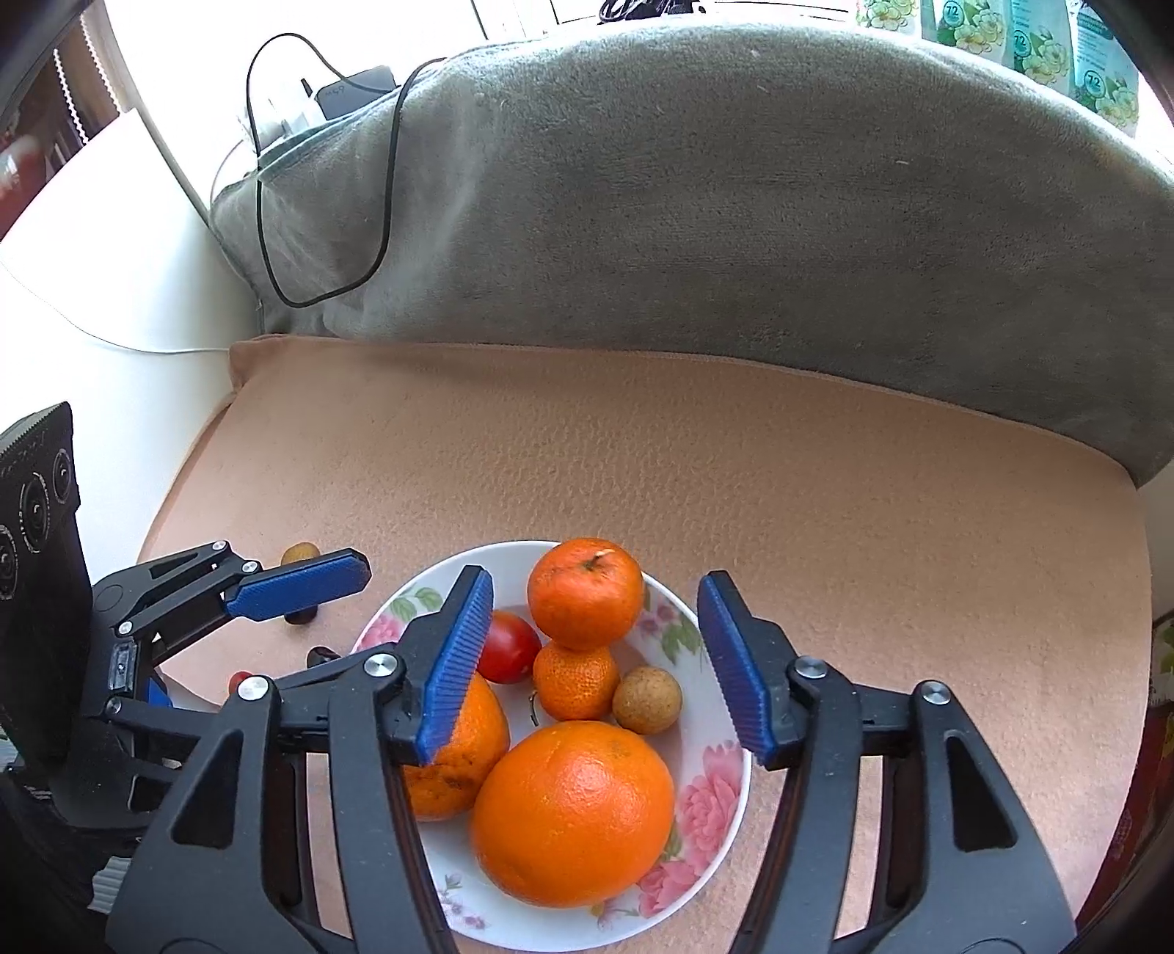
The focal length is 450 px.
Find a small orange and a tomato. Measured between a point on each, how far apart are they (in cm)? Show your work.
Small orange: at (585, 591), depth ≈ 14.2 cm
Tomato: at (511, 643), depth ≈ 16.7 cm
Gap in the image plane ≈ 4.2 cm
Depth gap = 16.7 - 14.2 = 2.5 cm
Total distance = √(gap in the image plane² + depth gap²) = √(4.2² + 2.5²) = 4.9 cm
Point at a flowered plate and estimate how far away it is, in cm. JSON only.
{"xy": [703, 753], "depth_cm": 13.3}
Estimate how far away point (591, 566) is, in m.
0.147
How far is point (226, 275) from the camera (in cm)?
35.8
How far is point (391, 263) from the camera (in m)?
0.254
